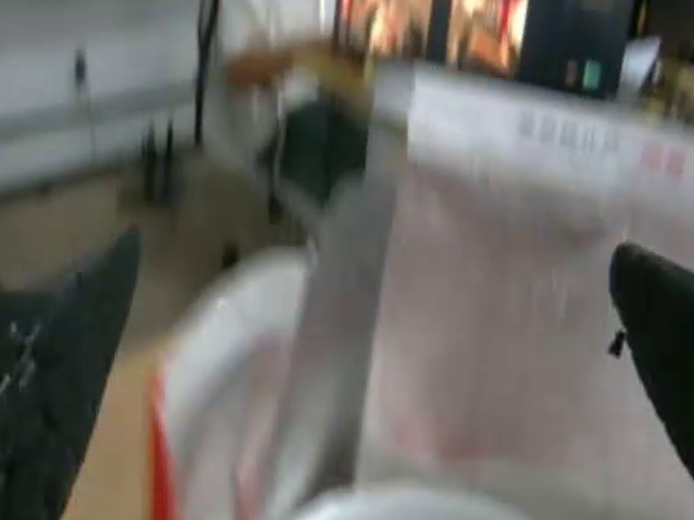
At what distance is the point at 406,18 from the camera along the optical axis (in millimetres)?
1263

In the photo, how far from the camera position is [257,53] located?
170.7 cm

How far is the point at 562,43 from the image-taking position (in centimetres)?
127.6

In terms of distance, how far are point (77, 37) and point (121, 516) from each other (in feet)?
8.33

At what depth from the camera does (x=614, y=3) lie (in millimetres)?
1260

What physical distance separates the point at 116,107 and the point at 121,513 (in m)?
2.62

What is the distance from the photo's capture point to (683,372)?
0.11 metres

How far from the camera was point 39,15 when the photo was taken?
252.7cm

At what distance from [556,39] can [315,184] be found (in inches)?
28.63

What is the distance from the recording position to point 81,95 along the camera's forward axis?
2760 mm

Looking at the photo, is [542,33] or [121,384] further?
[542,33]

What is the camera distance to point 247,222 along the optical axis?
276.0cm

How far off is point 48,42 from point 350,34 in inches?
74.23

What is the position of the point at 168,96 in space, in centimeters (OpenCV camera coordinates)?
(-89.7, -61.5, 303.1)

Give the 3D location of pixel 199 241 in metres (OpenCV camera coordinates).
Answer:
(-0.633, -0.060, 2.602)

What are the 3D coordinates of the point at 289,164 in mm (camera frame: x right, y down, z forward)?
(-171, -211, 1798)

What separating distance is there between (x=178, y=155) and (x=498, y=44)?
226.0 cm

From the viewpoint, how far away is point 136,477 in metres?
0.56

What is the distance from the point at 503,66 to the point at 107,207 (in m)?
2.01
